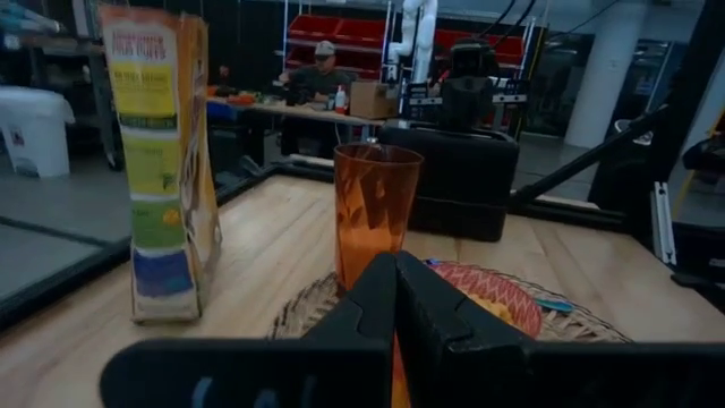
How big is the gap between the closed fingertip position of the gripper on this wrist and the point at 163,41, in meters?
0.23

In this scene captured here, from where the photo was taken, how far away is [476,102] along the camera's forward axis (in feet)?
1.62

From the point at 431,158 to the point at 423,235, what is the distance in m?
0.12

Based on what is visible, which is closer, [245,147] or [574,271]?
[574,271]

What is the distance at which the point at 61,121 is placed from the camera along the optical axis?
2932 millimetres

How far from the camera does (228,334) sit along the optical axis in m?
0.33

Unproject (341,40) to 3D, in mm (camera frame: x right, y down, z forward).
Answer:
(-297, -2088, 4558)

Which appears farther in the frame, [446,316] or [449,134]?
[449,134]

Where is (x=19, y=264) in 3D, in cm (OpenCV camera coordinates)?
(-174.8, 28.7, 183.9)

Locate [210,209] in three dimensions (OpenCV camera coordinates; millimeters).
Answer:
(-171, 1, 403)

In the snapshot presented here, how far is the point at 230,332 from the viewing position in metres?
0.33

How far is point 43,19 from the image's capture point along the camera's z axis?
10.645ft

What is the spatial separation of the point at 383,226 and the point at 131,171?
0.687 ft

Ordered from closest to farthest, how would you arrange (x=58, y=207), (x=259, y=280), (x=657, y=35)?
(x=259, y=280) < (x=58, y=207) < (x=657, y=35)

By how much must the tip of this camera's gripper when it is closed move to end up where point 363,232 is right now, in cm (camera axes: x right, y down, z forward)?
(-1.2, 0.5, 24.1)

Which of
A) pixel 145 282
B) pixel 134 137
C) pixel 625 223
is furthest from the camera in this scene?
pixel 625 223

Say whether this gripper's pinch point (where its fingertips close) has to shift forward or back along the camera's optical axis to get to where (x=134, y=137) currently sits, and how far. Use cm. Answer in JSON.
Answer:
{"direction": "forward", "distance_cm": 14.2}

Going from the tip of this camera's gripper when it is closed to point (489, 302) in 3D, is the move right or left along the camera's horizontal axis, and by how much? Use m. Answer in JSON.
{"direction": "right", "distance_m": 0.106}

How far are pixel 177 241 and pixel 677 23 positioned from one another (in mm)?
6055

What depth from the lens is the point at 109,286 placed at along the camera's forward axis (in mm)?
370

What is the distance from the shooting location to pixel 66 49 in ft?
10.61

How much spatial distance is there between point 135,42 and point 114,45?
0.01 m

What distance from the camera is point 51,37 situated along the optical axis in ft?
10.59

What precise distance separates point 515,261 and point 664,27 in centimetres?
561.1

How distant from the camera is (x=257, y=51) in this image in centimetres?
454.7

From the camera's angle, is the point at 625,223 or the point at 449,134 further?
the point at 625,223

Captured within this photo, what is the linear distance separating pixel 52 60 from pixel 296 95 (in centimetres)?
228.7
